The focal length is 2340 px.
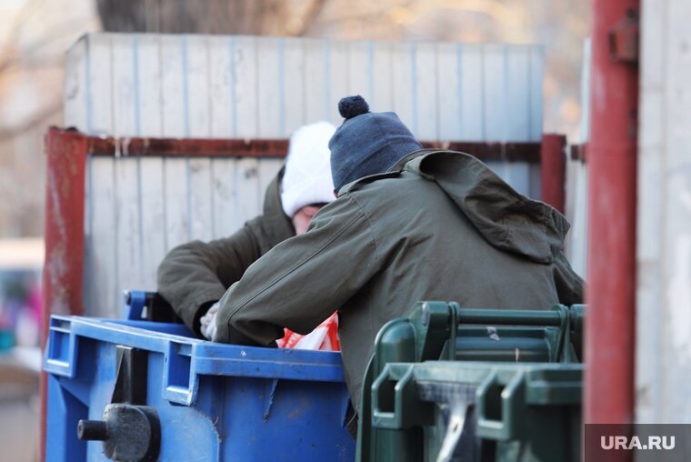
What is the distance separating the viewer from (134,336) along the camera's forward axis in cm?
704

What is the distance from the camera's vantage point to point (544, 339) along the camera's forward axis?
19.2ft

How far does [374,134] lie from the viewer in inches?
282

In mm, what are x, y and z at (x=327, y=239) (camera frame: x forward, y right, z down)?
(6137, -46, 23)

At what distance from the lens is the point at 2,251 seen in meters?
63.9

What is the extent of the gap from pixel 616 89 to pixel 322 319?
2.53m

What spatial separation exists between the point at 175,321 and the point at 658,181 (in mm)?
6042

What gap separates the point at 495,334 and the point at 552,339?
6.1 inches

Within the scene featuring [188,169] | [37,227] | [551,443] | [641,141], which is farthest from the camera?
[37,227]

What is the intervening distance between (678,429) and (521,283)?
2581 mm

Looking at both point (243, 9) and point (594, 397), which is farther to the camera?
point (243, 9)

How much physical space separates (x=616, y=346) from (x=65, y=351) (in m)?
4.71

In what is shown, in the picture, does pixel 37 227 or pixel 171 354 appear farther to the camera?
pixel 37 227

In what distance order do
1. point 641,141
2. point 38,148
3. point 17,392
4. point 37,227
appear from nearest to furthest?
point 641,141
point 17,392
point 38,148
point 37,227

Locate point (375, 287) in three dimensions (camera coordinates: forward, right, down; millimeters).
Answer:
(6250, 81, 152)

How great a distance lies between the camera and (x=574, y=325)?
19.0ft

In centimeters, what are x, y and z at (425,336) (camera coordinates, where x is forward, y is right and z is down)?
(546, 19, 24)

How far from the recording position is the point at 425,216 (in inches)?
245

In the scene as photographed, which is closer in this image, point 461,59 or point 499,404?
point 499,404

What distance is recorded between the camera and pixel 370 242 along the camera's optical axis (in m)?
6.15

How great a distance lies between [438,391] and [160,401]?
1981 mm

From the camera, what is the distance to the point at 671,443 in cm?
373

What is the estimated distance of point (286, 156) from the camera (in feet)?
35.1
